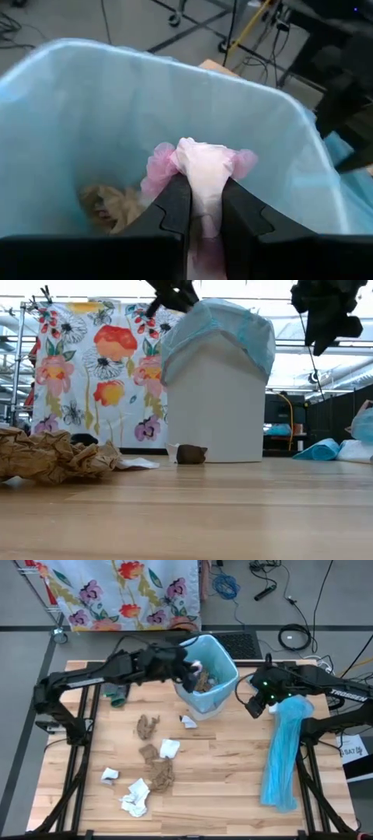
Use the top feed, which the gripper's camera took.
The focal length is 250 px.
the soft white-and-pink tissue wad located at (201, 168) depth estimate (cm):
10
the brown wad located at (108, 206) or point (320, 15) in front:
brown wad located at (108, 206)
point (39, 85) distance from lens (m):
0.19
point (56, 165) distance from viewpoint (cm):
23
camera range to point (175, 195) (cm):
8
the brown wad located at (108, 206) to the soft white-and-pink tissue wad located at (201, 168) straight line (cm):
23
